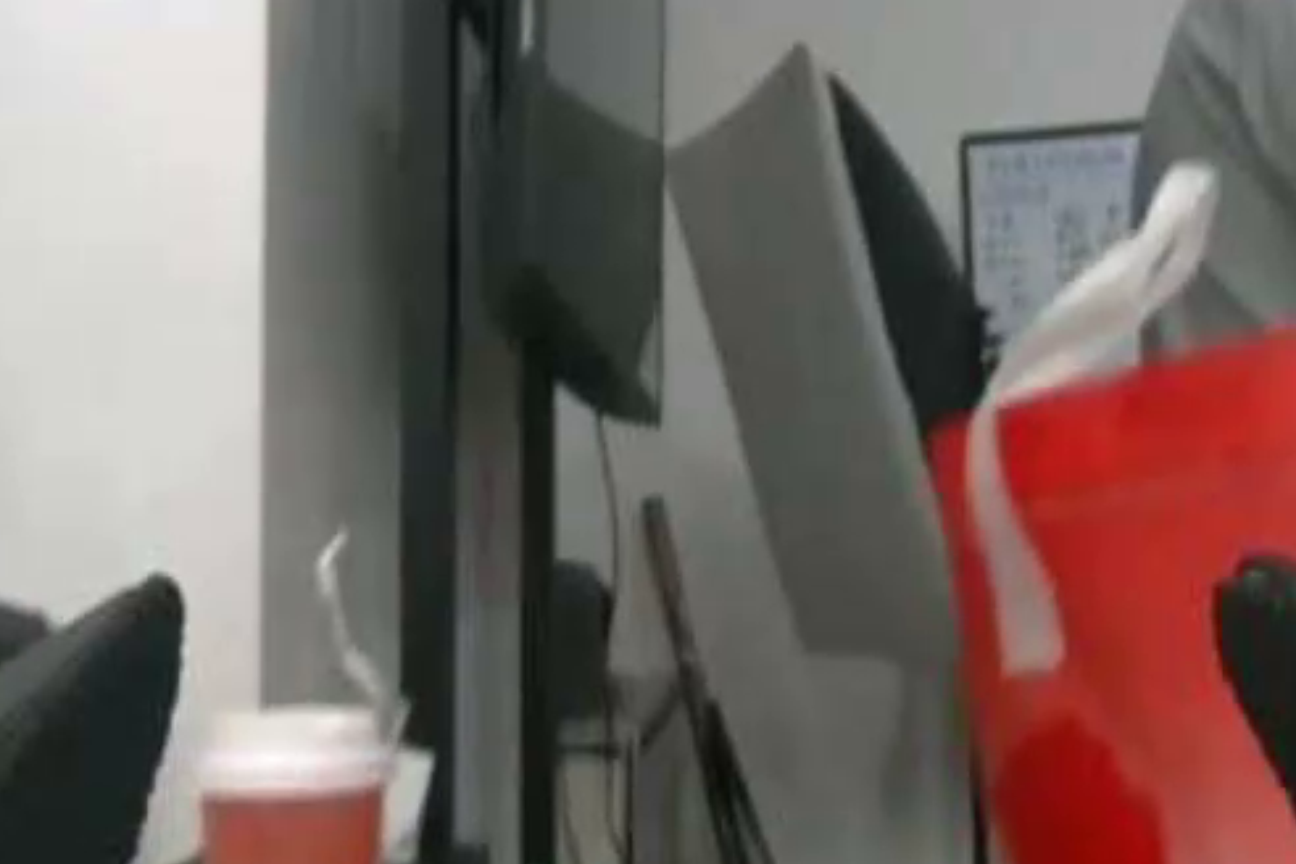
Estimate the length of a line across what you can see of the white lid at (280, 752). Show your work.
True span ≈ 7.8 cm
Edge pixels: (204, 752), (393, 752)
Apparent span = 393 - 204 = 189 px
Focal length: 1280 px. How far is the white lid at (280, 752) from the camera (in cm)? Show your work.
Distance from the camera = focal length × true span / apparent span = 1280 × 7.8 / 189 = 52.8 cm
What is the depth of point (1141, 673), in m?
0.364
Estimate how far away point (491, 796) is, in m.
1.455
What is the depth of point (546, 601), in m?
1.601
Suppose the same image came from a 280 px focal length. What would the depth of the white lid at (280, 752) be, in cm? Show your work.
Distance from the camera = focal length × true span / apparent span = 280 × 7.8 / 189 = 11.6 cm
